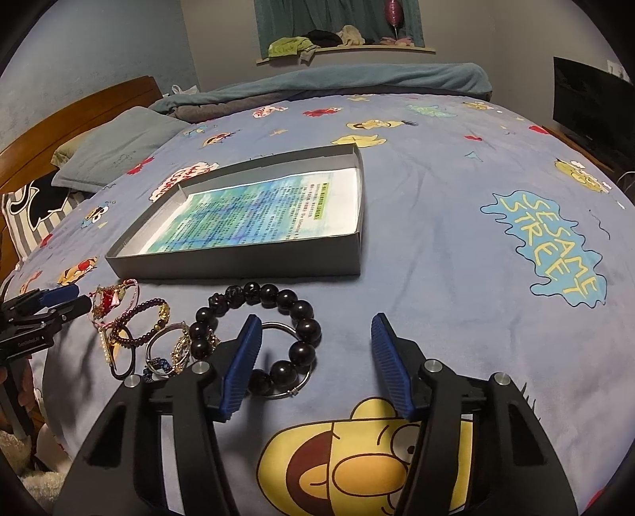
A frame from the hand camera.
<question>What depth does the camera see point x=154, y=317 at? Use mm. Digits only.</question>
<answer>180</answer>
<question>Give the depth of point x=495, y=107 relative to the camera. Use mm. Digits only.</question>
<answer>599</answer>
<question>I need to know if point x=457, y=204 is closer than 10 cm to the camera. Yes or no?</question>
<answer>no</answer>
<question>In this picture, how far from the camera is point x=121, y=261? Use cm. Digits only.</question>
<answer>20.7</answer>
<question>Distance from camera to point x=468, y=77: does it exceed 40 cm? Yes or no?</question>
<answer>yes</answer>
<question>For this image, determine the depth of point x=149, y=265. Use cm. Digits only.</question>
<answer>19.9</answer>
